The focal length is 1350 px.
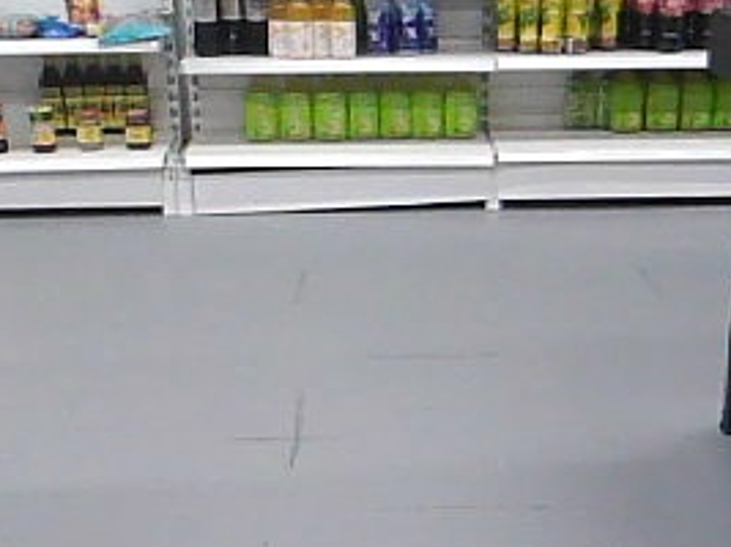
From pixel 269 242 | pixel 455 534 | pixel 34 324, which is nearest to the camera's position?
pixel 455 534

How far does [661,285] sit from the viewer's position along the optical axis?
10.899 ft

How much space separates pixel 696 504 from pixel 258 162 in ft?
6.890

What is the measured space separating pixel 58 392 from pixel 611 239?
64.38 inches

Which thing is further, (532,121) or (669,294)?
(532,121)

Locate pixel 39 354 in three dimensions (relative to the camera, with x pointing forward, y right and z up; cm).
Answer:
(297.2, -70.0, -17.7)

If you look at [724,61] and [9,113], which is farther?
[9,113]

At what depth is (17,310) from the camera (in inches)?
128.05

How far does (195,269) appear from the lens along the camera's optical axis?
354.8cm

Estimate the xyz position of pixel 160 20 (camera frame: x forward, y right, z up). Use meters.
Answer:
(4.197, -0.613, 0.757)

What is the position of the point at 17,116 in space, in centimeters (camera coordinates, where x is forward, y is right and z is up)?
(422.3, -104.4, 47.0)

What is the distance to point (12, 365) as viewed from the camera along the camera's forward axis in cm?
292.2

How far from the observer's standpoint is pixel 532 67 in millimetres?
3999

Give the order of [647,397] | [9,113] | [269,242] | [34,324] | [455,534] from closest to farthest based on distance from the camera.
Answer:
[455,534] < [647,397] < [34,324] < [269,242] < [9,113]

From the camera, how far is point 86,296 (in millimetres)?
3351

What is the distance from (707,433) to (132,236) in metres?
1.903

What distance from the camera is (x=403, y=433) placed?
2.533 metres

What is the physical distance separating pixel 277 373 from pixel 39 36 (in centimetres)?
163.0

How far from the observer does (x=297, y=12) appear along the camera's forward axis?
12.979 feet

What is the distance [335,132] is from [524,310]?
3.984ft

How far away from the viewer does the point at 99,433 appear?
8.432 feet

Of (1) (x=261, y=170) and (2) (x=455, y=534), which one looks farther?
(1) (x=261, y=170)

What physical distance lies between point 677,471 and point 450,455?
0.407m
